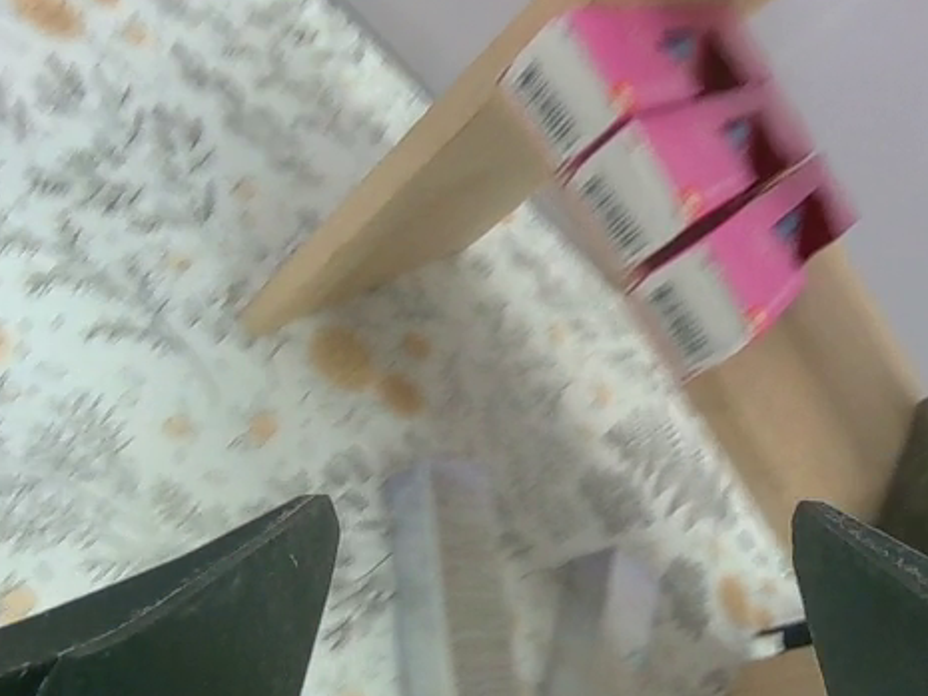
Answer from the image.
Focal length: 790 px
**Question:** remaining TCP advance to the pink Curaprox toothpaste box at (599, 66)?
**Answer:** 14.9cm

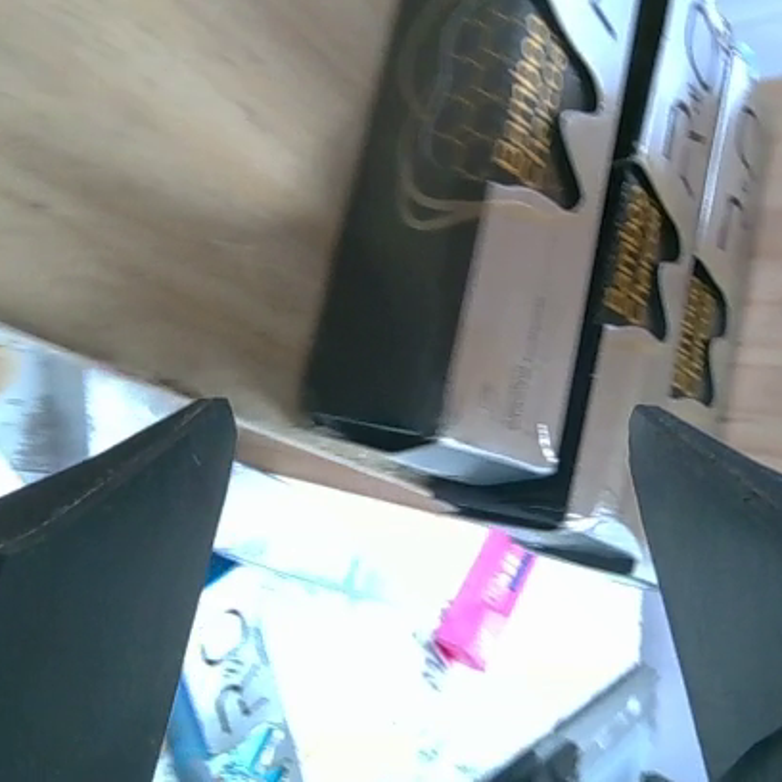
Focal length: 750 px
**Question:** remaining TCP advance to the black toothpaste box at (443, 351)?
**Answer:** 1.2cm

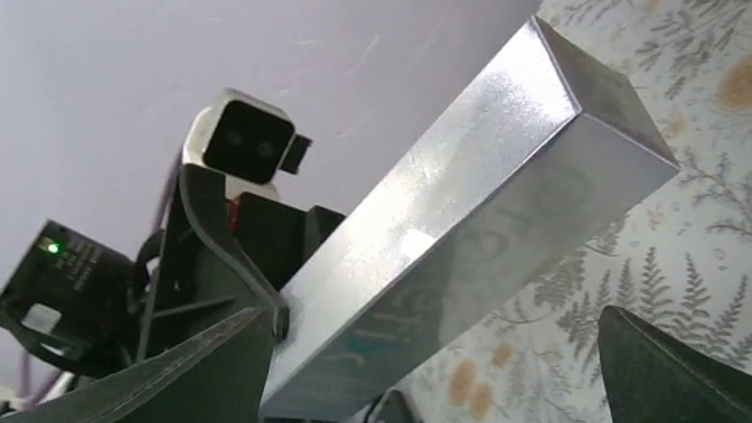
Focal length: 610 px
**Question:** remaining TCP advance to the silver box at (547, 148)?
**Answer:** 2.6cm

